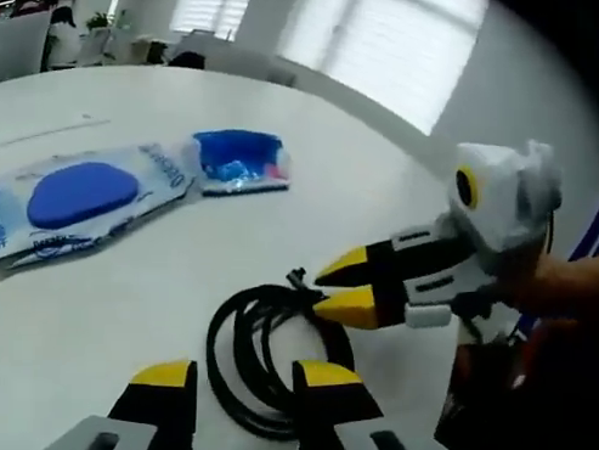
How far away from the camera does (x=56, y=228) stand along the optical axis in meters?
0.154

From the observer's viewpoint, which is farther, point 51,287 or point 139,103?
point 139,103

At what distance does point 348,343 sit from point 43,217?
297 millimetres

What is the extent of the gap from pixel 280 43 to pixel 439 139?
1675 mm

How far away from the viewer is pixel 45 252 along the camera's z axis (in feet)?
0.450

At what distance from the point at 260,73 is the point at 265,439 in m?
2.706

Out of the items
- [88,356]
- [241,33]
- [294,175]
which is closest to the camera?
[88,356]

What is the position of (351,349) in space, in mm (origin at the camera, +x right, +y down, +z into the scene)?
(46, 102, 194)

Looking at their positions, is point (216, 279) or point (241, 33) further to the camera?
point (241, 33)

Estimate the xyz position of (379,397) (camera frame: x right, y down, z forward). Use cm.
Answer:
(7.4, 14.3, 17.5)

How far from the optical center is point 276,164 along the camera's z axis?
0.377 meters

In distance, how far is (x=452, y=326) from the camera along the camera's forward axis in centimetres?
28.3

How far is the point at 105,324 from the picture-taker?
0.135 m

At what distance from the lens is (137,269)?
18.3 centimetres

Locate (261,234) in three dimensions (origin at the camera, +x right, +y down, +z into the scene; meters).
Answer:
(-0.041, 0.010, 0.279)

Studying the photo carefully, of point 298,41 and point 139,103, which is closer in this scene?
point 139,103

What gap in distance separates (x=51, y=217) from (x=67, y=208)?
2.0 cm

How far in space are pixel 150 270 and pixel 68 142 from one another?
0.323 metres

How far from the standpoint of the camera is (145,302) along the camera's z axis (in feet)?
0.540

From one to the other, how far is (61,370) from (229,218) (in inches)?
8.94

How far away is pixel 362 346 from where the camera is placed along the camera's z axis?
213mm

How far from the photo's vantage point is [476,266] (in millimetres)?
150

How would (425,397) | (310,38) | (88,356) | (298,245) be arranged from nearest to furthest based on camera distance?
(88,356) < (425,397) < (298,245) < (310,38)
